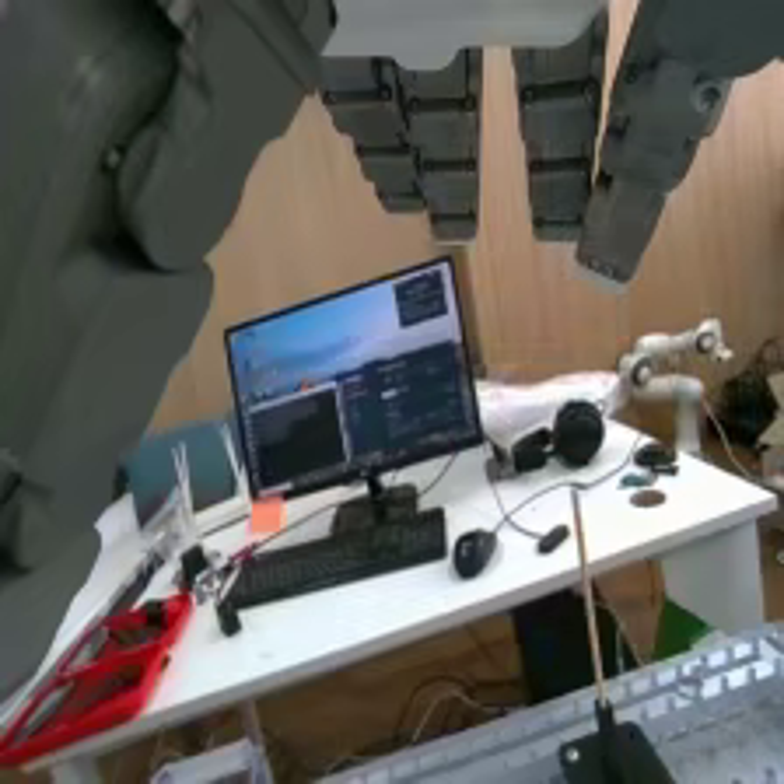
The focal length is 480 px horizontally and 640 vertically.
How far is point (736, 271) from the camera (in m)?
2.795
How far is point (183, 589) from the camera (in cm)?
103.3
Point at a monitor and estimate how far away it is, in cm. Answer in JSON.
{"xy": [358, 376], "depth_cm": 107.8}
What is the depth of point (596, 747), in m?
0.383
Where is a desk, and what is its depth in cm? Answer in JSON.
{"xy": [386, 603], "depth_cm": 78.6}
